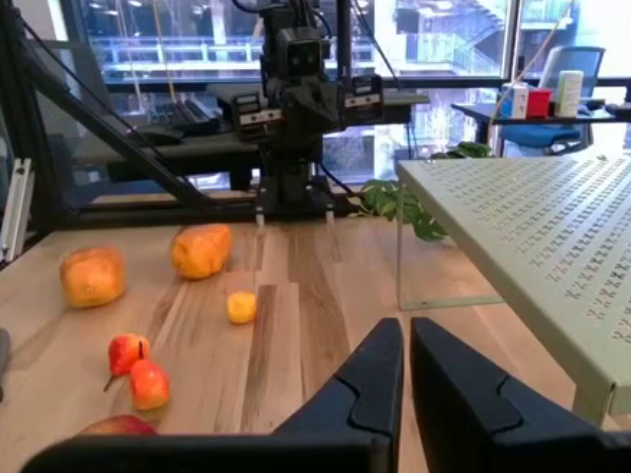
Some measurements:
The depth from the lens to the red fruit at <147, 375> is 339 millimetres.
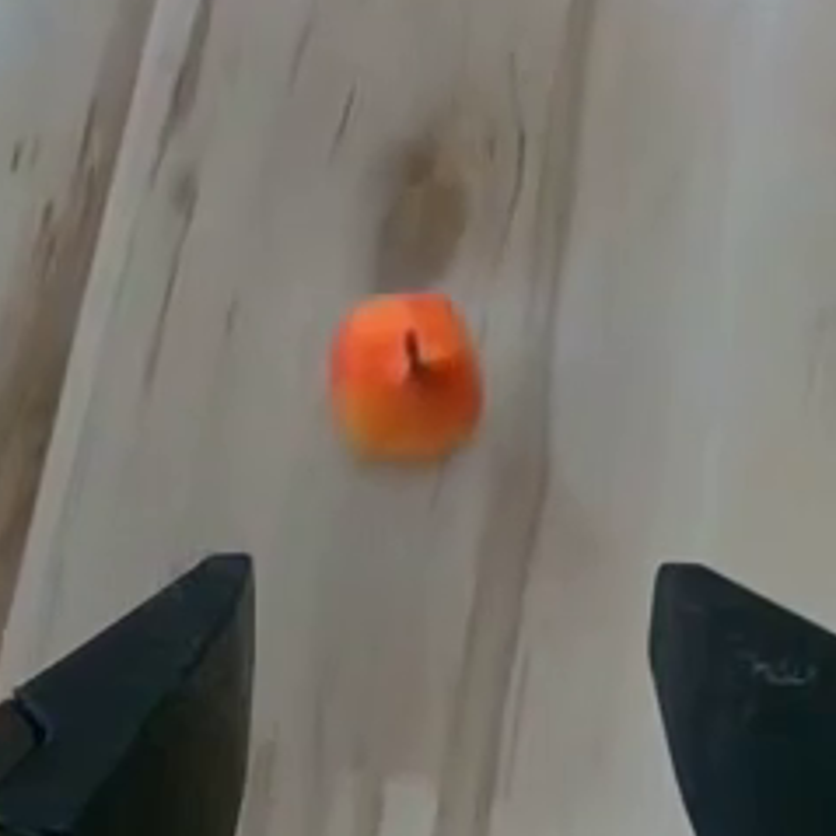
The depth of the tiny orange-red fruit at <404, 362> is 201 millimetres.
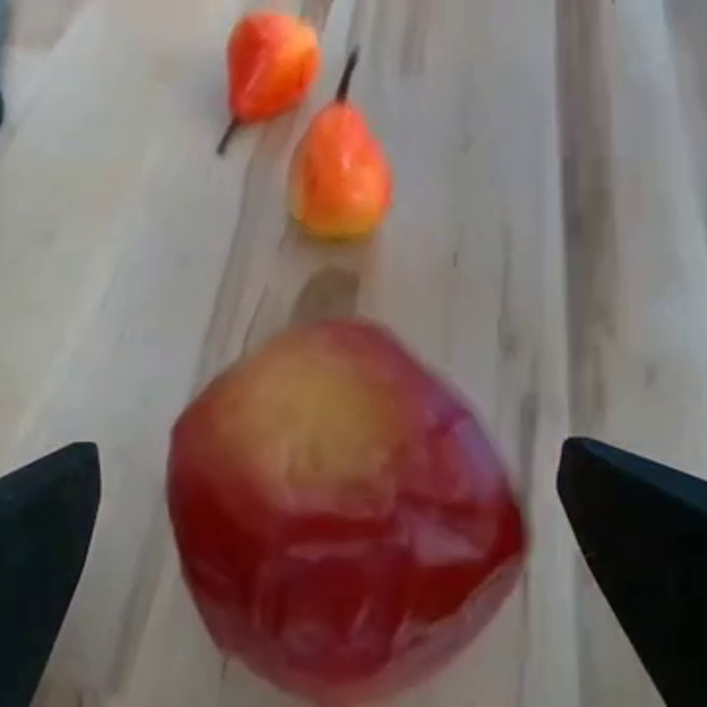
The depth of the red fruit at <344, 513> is 85 millimetres.
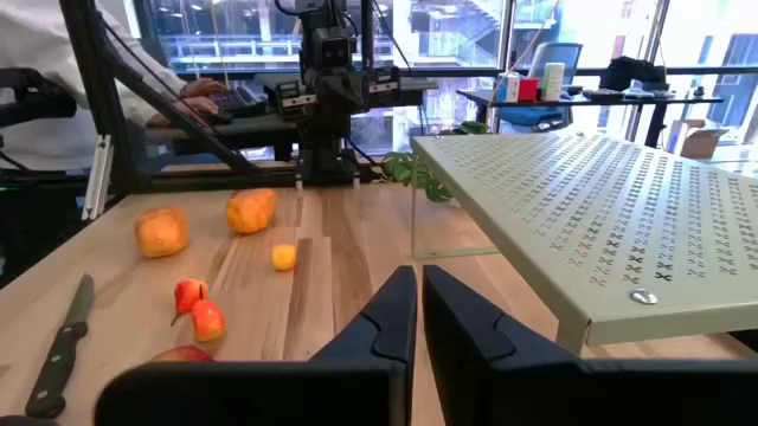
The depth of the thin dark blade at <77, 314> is 371 millimetres.
